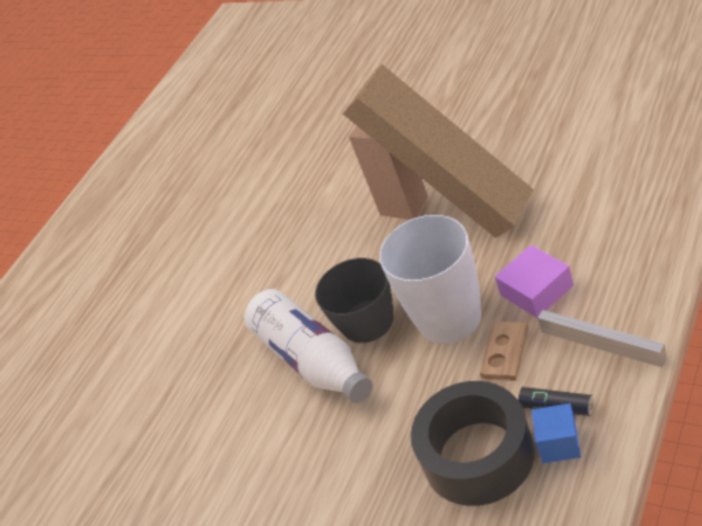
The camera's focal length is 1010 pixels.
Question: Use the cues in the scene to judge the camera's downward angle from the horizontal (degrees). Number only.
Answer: 42

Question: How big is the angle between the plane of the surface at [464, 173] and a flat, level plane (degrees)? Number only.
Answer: 49

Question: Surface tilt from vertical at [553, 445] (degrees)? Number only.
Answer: 2

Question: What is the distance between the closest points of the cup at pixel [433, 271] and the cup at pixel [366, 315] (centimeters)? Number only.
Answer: 1.0

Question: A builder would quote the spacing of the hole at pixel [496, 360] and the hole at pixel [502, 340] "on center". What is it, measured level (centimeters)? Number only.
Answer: 2.7

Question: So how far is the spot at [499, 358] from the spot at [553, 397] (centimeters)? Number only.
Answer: 9.3

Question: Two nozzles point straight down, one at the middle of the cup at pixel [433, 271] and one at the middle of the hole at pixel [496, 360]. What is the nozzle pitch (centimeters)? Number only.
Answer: 9.1

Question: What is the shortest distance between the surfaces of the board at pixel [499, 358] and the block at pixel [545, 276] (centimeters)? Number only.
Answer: 1.5

